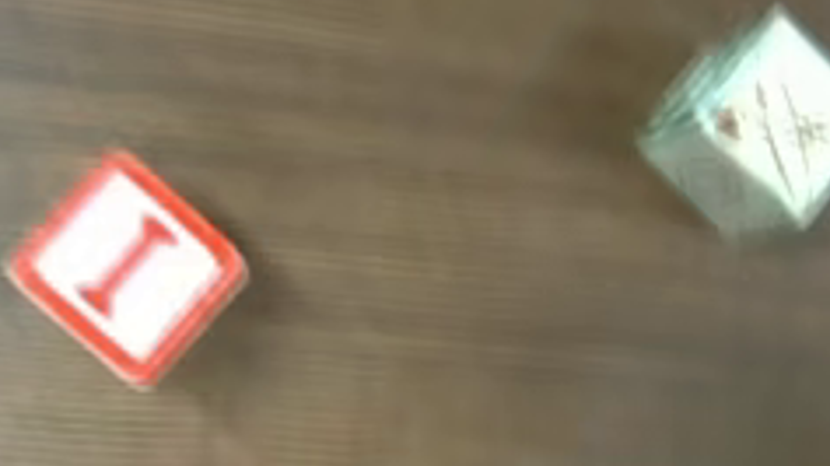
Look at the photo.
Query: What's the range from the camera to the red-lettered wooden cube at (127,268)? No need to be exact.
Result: 201 millimetres
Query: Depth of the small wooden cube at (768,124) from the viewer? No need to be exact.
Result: 225 millimetres
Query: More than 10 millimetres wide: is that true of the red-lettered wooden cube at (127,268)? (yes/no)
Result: yes
